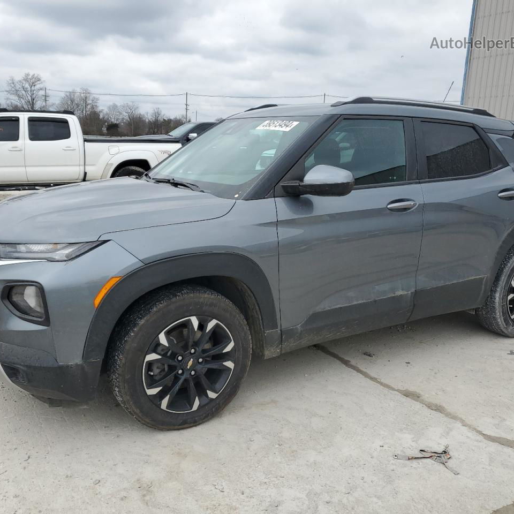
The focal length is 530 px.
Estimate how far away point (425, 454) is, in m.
2.734
